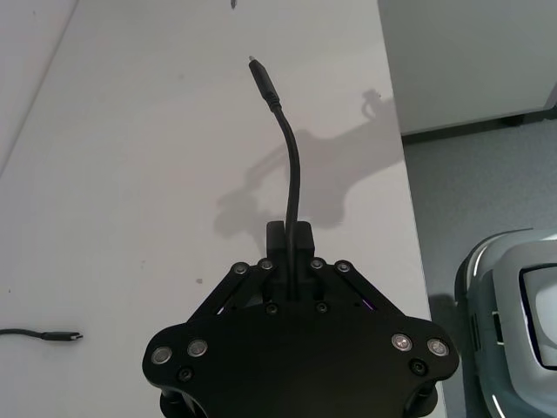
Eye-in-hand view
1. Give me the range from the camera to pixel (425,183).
1010 mm
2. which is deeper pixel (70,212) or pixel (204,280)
pixel (70,212)
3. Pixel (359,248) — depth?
257 mm
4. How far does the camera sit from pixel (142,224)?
320 mm
